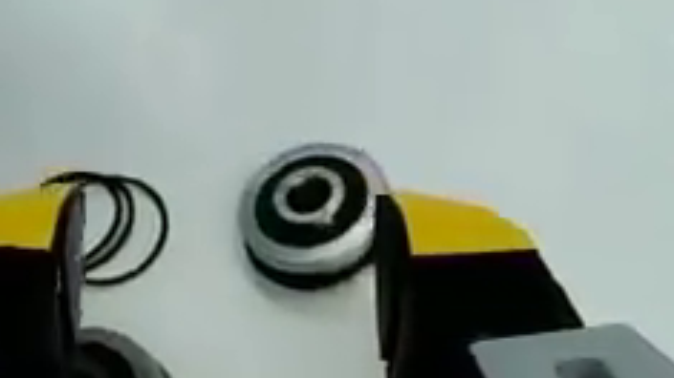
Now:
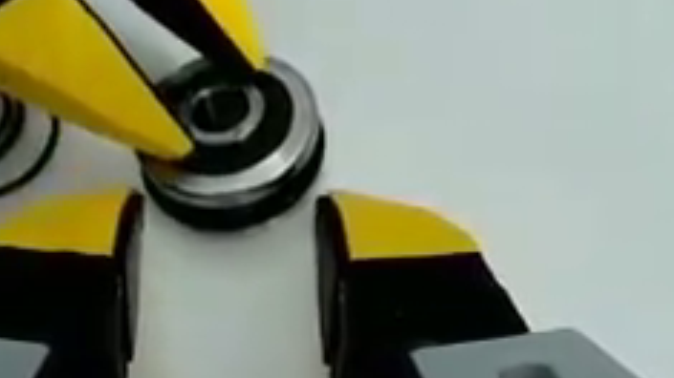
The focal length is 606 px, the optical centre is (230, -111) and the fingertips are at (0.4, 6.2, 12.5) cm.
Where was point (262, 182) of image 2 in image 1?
[344, 251]
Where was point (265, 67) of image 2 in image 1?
[343, 155]
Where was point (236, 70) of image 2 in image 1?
[319, 160]
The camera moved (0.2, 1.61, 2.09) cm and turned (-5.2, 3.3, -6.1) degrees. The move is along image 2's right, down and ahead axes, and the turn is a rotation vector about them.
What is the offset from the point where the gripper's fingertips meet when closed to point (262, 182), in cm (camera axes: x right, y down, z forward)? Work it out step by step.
Same point in image 1: (344, 251)
Lens distortion: too large to triangulate
Estimated depth ≈ 11.2 cm
Right of the camera ≈ 0.6 cm
Down from the camera ≈ 5.9 cm
Offset = (right, down, depth) - fingertips = (0.6, 5.9, 11.2) - (0.4, 6.2, 12.5) = (0.2, -0.3, -1.3) cm
Between the fingers? yes
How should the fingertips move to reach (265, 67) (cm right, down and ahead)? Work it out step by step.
Same point in image 1: (343, 155)
Lens distortion: too large to triangulate
Estimated depth ≈ 13.1 cm
Right of the camera ≈ 0.8 cm
Down from the camera ≈ 4.0 cm
Offset = (right, down, depth) - fingertips = (0.8, 4.0, 13.1) - (0.4, 6.2, 12.5) = (0.4, -2.2, 0.6) cm
Between the fingers? no
